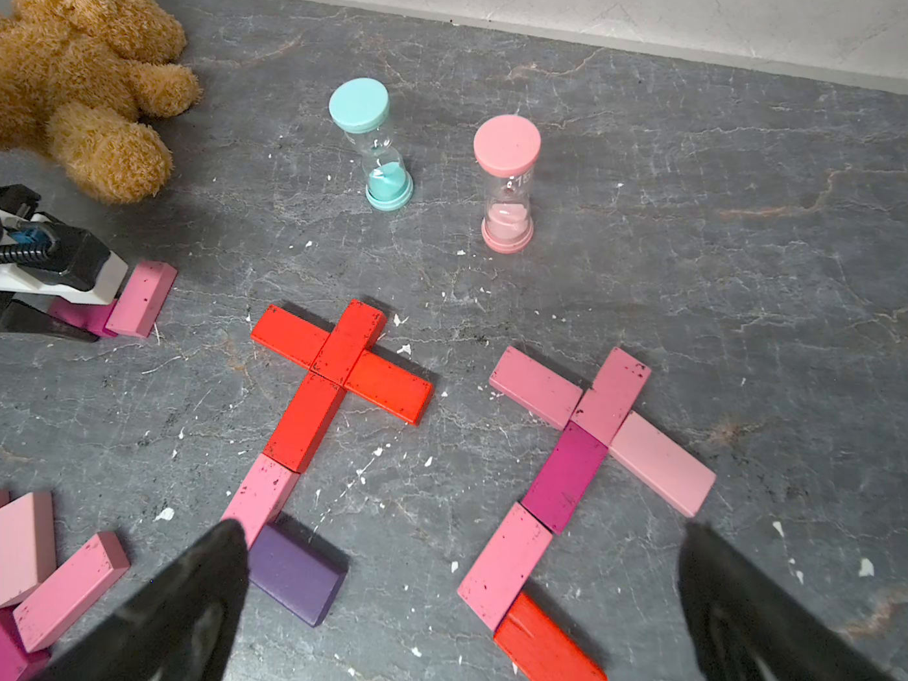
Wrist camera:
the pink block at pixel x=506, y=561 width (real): 2.9cm
